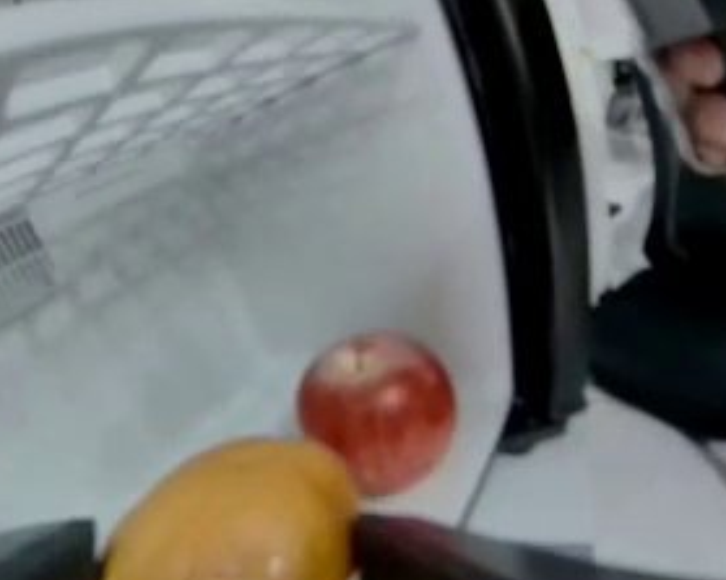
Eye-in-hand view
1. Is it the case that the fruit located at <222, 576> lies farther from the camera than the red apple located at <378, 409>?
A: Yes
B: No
B
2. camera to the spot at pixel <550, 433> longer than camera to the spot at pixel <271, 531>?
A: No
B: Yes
B
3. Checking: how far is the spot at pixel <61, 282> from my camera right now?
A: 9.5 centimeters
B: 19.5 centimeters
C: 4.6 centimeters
B
